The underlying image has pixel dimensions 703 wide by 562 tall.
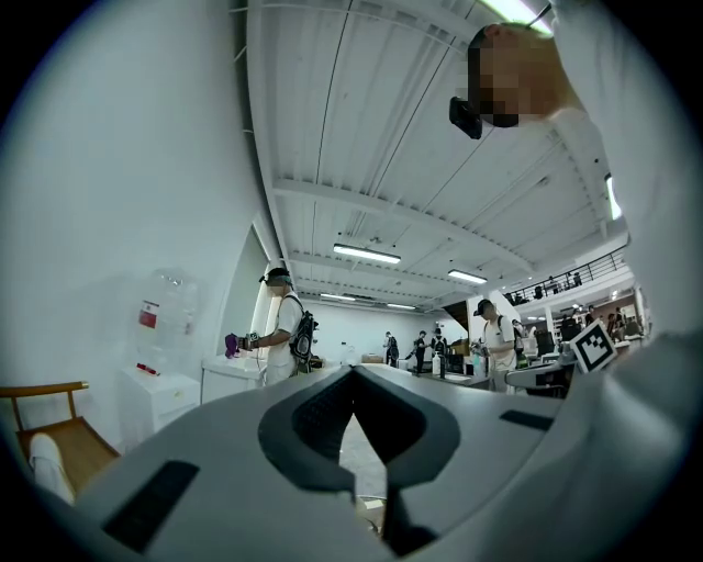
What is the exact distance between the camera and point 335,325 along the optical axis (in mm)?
5560

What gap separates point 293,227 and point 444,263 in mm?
3358

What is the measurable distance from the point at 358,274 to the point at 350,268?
629mm

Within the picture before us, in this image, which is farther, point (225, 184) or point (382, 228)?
point (382, 228)

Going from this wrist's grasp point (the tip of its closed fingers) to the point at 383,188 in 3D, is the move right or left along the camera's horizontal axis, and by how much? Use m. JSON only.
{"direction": "right", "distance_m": 0.432}

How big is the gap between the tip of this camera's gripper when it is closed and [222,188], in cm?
169.0

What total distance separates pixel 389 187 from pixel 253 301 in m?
2.83

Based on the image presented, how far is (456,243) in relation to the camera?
9.067 ft

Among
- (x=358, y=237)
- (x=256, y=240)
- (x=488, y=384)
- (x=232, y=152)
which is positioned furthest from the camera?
(x=358, y=237)

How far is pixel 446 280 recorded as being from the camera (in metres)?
4.40

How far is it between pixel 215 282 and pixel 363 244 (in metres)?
2.55

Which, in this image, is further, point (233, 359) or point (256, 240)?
point (256, 240)

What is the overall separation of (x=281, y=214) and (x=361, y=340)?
4.64 metres

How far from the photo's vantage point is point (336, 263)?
3.87m

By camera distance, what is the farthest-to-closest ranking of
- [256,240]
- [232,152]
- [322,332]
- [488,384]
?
[322,332] → [256,240] → [488,384] → [232,152]

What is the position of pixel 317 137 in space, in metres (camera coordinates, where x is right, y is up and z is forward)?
(-0.324, 1.482, 1.358)

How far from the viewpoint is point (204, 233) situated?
1006 millimetres

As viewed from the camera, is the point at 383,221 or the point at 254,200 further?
the point at 383,221

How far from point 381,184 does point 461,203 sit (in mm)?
1176

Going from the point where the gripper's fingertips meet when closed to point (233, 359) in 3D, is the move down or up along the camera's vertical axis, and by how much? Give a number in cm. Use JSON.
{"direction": "down", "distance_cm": 81.2}

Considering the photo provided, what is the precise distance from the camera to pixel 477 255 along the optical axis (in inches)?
117.92

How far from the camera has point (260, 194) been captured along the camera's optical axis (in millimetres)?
1931

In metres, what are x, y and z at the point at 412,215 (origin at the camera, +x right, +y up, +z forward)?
(0.881, 0.936, 2.149)

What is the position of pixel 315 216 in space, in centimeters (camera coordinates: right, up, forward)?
(-55.4, 107.0, 256.5)

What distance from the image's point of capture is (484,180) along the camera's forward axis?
1501 mm

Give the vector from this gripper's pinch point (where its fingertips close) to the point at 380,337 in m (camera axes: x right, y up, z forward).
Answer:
(1.097, -1.939, 5.587)

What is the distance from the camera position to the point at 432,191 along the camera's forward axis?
73.02 inches
